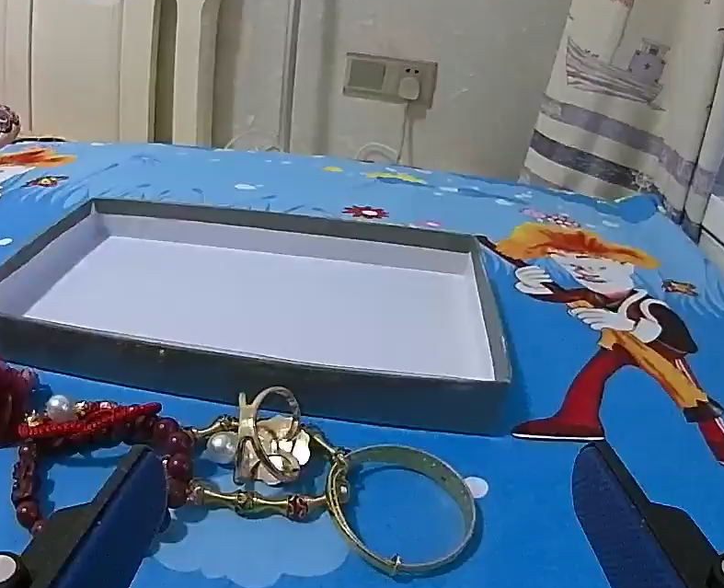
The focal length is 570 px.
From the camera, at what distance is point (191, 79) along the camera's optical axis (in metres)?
1.019

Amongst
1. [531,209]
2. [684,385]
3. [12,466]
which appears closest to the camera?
[12,466]

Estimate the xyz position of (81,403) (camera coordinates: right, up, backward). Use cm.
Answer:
(-13.0, -5.0, -23.7)

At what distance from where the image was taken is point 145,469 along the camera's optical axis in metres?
0.097

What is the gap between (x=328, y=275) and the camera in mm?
383

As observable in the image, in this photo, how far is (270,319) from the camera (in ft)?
1.083

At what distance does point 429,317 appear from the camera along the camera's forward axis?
1.151 feet

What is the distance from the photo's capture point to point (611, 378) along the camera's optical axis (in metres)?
0.314

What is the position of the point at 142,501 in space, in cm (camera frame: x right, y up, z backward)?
(-4.1, -3.8, -9.5)

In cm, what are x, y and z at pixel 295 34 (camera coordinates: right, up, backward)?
(-12.2, 47.2, -95.5)

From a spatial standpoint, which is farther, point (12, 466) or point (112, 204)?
point (112, 204)

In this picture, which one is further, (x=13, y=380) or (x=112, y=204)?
(x=112, y=204)

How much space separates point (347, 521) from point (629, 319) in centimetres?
27.5

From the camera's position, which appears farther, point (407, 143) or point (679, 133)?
point (407, 143)

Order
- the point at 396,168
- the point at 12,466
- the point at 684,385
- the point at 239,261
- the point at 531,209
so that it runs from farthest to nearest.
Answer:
1. the point at 396,168
2. the point at 531,209
3. the point at 239,261
4. the point at 684,385
5. the point at 12,466

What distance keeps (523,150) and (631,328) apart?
0.792 metres

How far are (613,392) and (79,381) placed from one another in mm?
291

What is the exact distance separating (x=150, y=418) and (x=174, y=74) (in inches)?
38.27

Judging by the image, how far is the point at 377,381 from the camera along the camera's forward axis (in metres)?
0.248

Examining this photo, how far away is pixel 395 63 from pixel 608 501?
1.057 m

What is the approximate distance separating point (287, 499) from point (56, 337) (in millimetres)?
143

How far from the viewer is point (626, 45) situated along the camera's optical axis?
0.686 m

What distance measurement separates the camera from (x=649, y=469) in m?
0.245
